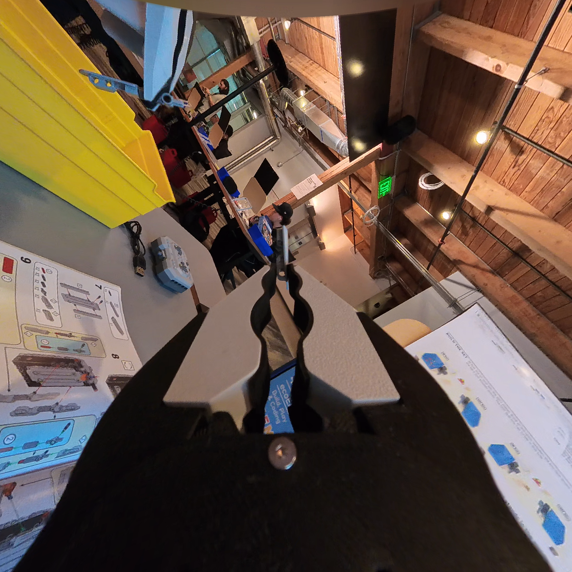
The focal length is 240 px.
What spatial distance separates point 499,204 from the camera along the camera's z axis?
8.851 ft

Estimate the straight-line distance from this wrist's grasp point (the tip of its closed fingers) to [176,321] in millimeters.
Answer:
288

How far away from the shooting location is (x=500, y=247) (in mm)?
3256

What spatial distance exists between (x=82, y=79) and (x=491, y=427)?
76.4 centimetres

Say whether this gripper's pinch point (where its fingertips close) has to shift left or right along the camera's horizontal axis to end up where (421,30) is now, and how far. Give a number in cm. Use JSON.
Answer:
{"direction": "right", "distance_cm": 132.8}

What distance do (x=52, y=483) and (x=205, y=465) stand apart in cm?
18.0

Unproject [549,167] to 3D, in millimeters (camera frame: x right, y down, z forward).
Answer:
(2490, -1122, 2267)

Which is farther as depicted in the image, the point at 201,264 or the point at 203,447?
the point at 201,264

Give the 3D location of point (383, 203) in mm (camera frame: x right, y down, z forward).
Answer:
(1853, -1564, 4558)

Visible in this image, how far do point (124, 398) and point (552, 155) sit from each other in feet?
11.30

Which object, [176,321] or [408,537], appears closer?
[408,537]

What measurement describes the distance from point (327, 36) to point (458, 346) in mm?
5736

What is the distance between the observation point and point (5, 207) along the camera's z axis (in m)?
0.22

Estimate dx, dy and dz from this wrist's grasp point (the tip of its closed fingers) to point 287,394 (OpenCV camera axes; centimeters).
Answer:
(0.3, 13.4, 11.5)

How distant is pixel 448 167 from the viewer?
3065 mm

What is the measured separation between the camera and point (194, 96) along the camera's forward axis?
3.70 m

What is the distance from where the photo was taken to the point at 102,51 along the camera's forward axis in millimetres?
3156

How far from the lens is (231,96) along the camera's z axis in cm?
260.2

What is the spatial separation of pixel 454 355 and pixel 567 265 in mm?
3123

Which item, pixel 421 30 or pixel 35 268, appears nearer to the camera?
pixel 35 268

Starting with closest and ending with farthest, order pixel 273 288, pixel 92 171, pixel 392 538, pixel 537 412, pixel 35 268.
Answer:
pixel 392 538 < pixel 273 288 < pixel 35 268 < pixel 92 171 < pixel 537 412

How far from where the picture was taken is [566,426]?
1.180 ft

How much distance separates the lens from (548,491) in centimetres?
29.9

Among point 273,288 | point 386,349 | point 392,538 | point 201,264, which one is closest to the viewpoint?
point 392,538

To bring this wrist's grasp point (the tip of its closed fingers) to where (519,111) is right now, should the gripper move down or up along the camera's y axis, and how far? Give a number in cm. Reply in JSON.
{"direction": "up", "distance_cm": 161.1}

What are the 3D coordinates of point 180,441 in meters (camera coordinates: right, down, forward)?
(-0.024, 0.036, 0.055)

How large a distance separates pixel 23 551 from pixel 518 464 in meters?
0.48
